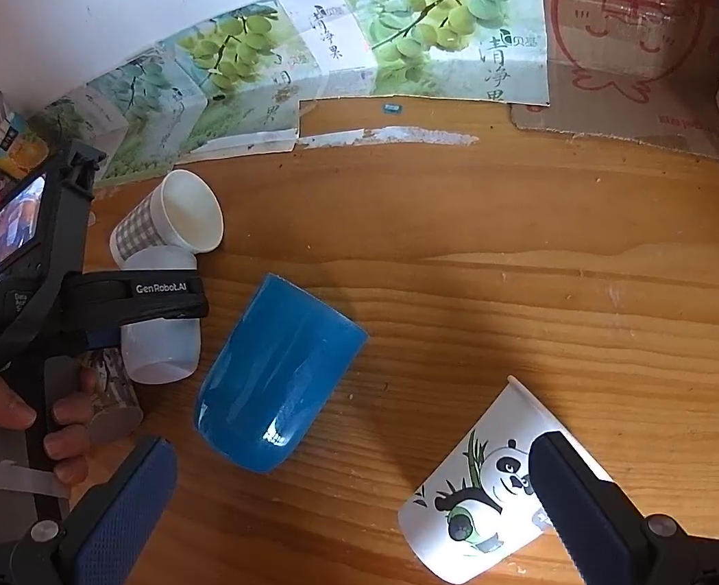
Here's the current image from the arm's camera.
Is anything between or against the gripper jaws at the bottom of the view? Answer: Nothing held; the right jaw overlaps a white cup, but contact is unclear
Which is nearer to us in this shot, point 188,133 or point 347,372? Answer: Point 347,372.
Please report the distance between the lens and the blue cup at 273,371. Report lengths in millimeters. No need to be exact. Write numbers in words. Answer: Two hundred fourteen millimetres.
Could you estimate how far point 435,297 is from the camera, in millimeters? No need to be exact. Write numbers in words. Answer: Two hundred fifty-eight millimetres.
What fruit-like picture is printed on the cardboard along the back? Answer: Clusters of round green fruit with leaves
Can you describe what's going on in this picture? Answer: Several cups lie on their sides on a wooden surface, including a blue one and white ones with printed designs. Dark gripper jaws reach in from the bottom, and at the left a hand holds another black device with a screen. Printed cardboard lines the back of the surface.
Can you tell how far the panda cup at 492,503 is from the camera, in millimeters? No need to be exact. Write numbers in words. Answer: One hundred forty-nine millimetres.
